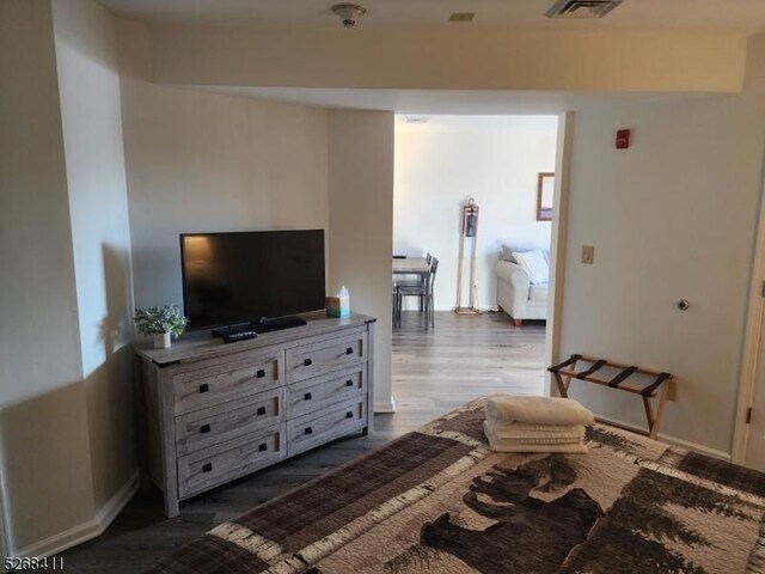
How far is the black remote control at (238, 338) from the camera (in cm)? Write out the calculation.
Edges: (223, 339), (257, 333)
True span parallel to the image plane ≈ 18.0 cm
Span in pixels = √((257 - 223)² + (339 - 333)²) = 35 px
Focal length ≈ 520 px
Depth = focal length · true span / span in pixels = 520 · 18.0 / 35 = 267.4 cm
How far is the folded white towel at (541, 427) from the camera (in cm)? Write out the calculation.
Edges: (484, 423), (583, 431)
True span parallel to the image plane ≈ 33.1 cm
Span in pixels = √((583 - 484)² + (431 - 423)²) = 99 px
Depth = focal length · true span / span in pixels = 520 · 33.1 / 99 = 173.9 cm
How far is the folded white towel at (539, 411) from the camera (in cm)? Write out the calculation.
Edges: (484, 408), (592, 413)
True span parallel to the image plane ≈ 35.9 cm
Span in pixels = √((592 - 484)² + (413 - 408)²) = 108 px
Depth = focal length · true span / span in pixels = 520 · 35.9 / 108 = 172.9 cm
